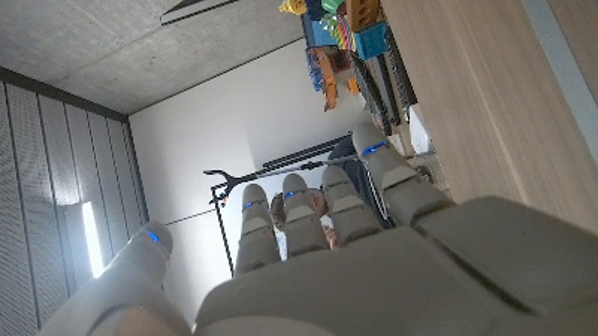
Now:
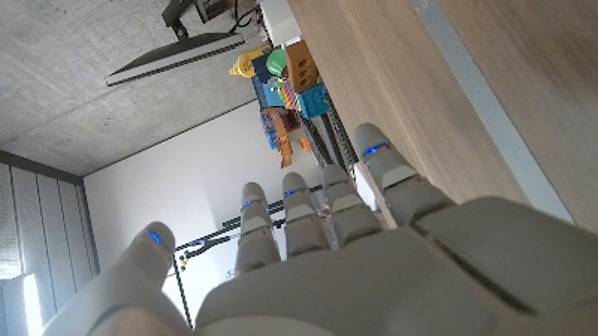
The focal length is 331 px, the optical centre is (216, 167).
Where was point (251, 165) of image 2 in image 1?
[294, 107]
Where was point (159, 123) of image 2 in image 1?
[202, 62]
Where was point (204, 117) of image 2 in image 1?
[247, 56]
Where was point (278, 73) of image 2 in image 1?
[333, 11]
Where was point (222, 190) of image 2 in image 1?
[263, 131]
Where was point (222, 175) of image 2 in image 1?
[263, 117]
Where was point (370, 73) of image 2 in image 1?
[442, 16]
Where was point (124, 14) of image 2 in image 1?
out of view
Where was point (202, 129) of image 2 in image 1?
[244, 69]
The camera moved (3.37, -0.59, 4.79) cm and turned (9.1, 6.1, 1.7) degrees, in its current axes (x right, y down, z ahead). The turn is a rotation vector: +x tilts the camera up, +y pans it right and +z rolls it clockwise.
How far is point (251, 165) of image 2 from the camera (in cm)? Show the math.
In image 1: (294, 107)
Lens distortion: small
Corrected for the turn = (294, 107) rotated by (-9.1, -6.1, -1.7) degrees = (256, 159)
Shift in y = 159 - 165 = -6 px, too small to triangulate
Depth ≈ 232.6 cm
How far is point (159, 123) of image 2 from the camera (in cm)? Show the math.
In image 1: (202, 62)
Lens distortion: small, but non-square pixels can throw off triangulation
Depth ≈ 224.9 cm
